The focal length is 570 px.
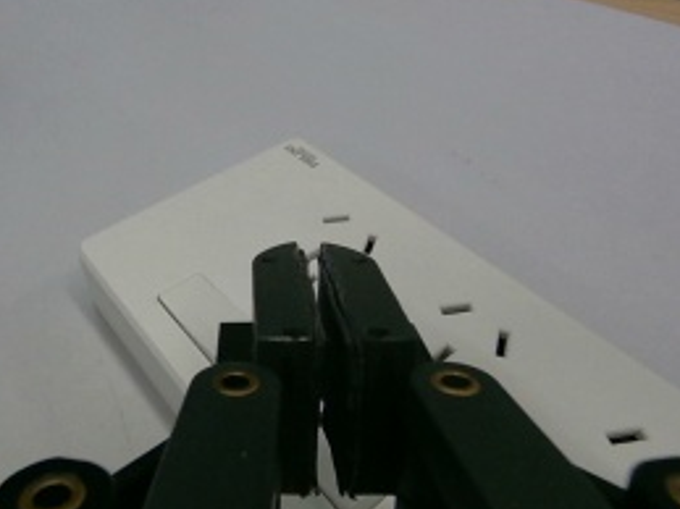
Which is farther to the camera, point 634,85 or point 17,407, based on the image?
point 634,85

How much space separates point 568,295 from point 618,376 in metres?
0.052

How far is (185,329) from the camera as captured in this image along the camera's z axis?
136mm

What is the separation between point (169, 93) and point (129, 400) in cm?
16.3

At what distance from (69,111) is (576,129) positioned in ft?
0.720

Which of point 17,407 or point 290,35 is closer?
point 17,407

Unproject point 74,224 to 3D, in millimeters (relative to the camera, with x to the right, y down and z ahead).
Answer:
(-95, -11, 193)

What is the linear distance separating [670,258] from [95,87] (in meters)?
0.245

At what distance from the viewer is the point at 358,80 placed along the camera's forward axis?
274 mm

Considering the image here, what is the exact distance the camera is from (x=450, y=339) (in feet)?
0.454

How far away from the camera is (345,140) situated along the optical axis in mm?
237

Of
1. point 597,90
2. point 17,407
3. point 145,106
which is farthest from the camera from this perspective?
point 597,90

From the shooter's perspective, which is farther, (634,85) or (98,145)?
(634,85)

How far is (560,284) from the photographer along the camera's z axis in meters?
0.187

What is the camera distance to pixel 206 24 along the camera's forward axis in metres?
0.312

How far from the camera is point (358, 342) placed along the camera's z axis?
7.3cm

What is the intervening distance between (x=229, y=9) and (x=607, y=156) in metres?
0.218

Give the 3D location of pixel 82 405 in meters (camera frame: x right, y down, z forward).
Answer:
(-0.069, 0.041, 0.145)

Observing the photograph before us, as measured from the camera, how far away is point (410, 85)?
271 mm

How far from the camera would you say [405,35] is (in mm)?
308

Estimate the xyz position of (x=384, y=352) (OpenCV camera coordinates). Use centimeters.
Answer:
(0.5, 1.2, 7.3)

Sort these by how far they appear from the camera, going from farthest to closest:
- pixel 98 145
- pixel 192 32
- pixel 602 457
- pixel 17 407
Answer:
pixel 192 32 > pixel 98 145 > pixel 17 407 > pixel 602 457

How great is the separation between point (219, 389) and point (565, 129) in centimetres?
22.2
